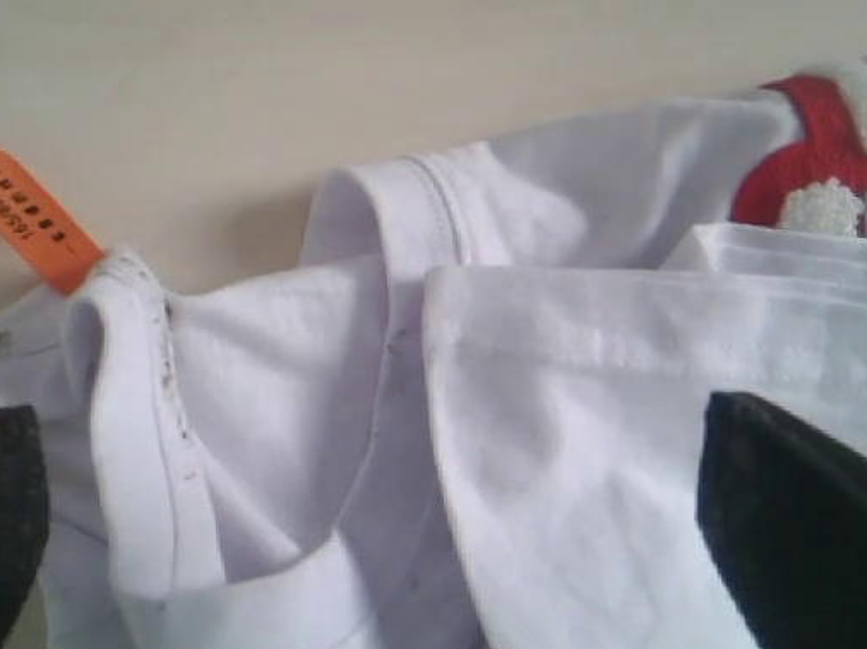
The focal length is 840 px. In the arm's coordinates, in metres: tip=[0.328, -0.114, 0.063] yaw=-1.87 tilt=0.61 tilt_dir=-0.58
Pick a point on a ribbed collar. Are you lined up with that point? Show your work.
Ribbed collar: pixel (247, 617)
Spot straight below the gripper: (303, 448)
Offset right in the image ≈ -0.013 m
Offset up in the image ≈ -0.029 m
Image right, in the arm's axes = (cos(yaw), sin(yaw)) = (cos(-1.87), sin(-1.87)) = (-0.295, -0.956)
Image up, in the arm's axes = (-sin(yaw), cos(yaw)) = (0.956, -0.295)
Move = offset right × image right + offset up × image up = -0.013 × (-0.295, -0.956) + (-0.029) × (0.956, -0.295) = (-0.024, 0.021) m
Target = tip + move = (0.328, -0.114) + (-0.024, 0.021) = (0.304, -0.093) m
Distance to move = √((-0.024)² + 0.021²) = 0.032 m
Lined up (within 0.02 m)? 0.032 ≥ 0.02, so no
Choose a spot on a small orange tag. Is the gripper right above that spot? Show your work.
Small orange tag: pixel (14, 211)
Spot straight below the gripper: (303, 448)
Offset right in the image ≈ -0.067 m
Offset up in the image ≈ 0.052 m
Image right, in the arm's axes = (cos(yaw), sin(yaw)) = (cos(-1.87), sin(-1.87)) = (-0.295, -0.956)
Image up, in the arm's axes = (-sin(yaw), cos(yaw)) = (0.956, -0.295)
Move = offset right × image right + offset up × image up = -0.067 × (-0.295, -0.956) + 0.052 × (0.956, -0.295) = (0.069, 0.049) m
Target = tip + move = (0.328, -0.114) + (0.069, 0.049) = (0.397, -0.065) m
Distance to move = √(0.069² + 0.049²) = 0.085 m
Lined up (within 0.02 m)? 0.085 ≥ 0.02, so no
